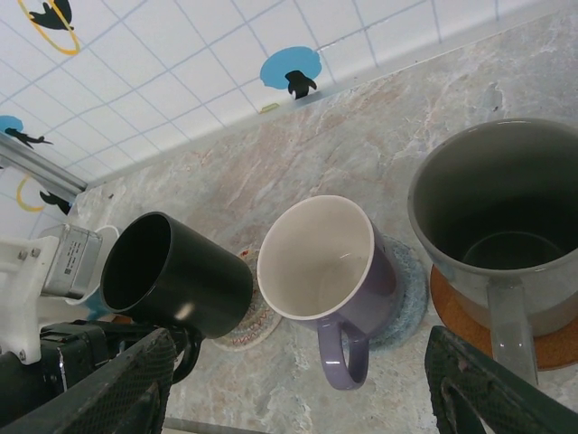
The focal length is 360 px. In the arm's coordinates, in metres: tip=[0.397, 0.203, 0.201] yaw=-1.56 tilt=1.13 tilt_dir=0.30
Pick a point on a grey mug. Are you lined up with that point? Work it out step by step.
Grey mug: at (492, 201)
Going straight down, the gripper lands at: (447, 411)
Gap right in the picture ≈ 0.063 m
Gap up in the picture ≈ 0.104 m
Picture right, in the arm's axes = (cos(yaw), sin(yaw)) = (cos(-1.56), sin(-1.56)) = (0.011, -1.000)
Picture up, in the arm's axes = (-sin(yaw), cos(yaw)) = (1.000, 0.011)
Move = gap right · picture right + gap up · picture up = 0.063 · (0.011, -1.000) + 0.104 · (1.000, 0.011) = (0.105, -0.062) m
New position = tip + move = (0.397, 0.203) + (0.105, -0.062) = (0.502, 0.141) m
Distance to move = √(0.105² + (-0.062)²) = 0.122 m
Lined up (within 0.02 m)? 0.122 ≥ 0.02, so no
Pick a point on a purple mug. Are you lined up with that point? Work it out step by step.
Purple mug: at (328, 275)
Going straight down, the gripper lands at: (447, 411)
Gap right in the picture ≈ -0.074 m
Gap up in the picture ≈ 0.109 m
Picture right, in the arm's axes = (cos(yaw), sin(yaw)) = (cos(-1.56), sin(-1.56)) = (0.011, -1.000)
Picture up, in the arm's axes = (-sin(yaw), cos(yaw)) = (1.000, 0.011)
Move = gap right · picture right + gap up · picture up = -0.074 · (0.011, -1.000) + 0.109 · (1.000, 0.011) = (0.108, 0.075) m
New position = tip + move = (0.397, 0.203) + (0.108, 0.075) = (0.505, 0.278) m
Distance to move = √(0.108² + 0.075²) = 0.131 m
Lined up (within 0.02 m)? 0.131 ≥ 0.02, so no
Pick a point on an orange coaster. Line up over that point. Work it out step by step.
Orange coaster: at (556, 348)
Going straight down, the gripper lands at: (447, 411)
Gap right in the picture ≈ 0.070 m
Gap up in the picture ≈ 0.029 m
Picture right, in the arm's axes = (cos(yaw), sin(yaw)) = (cos(-1.56), sin(-1.56)) = (0.011, -1.000)
Picture up, in the arm's axes = (-sin(yaw), cos(yaw)) = (1.000, 0.011)
Move = gap right · picture right + gap up · picture up = 0.070 · (0.011, -1.000) + 0.029 · (1.000, 0.011) = (0.030, -0.070) m
New position = tip + move = (0.397, 0.203) + (0.030, -0.070) = (0.427, 0.133) m
Distance to move = √(0.030² + (-0.070)²) = 0.076 m
Lined up to begin with (within 0.02 m)? 0.076 ≥ 0.02, so no
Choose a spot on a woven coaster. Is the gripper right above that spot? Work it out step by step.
Woven coaster: at (259, 321)
Going straight down, the gripper lands at: (447, 411)
Gap right in the picture ≈ -0.149 m
Gap up in the picture ≈ 0.082 m
Picture right, in the arm's axes = (cos(yaw), sin(yaw)) = (cos(-1.56), sin(-1.56)) = (0.011, -1.000)
Picture up, in the arm's axes = (-sin(yaw), cos(yaw)) = (1.000, 0.011)
Move = gap right · picture right + gap up · picture up = -0.149 · (0.011, -1.000) + 0.082 · (1.000, 0.011) = (0.080, 0.150) m
New position = tip + move = (0.397, 0.203) + (0.080, 0.150) = (0.477, 0.353) m
Distance to move = √(0.080² + 0.150²) = 0.170 m
Lined up (within 0.02 m)? 0.170 ≥ 0.02, so no
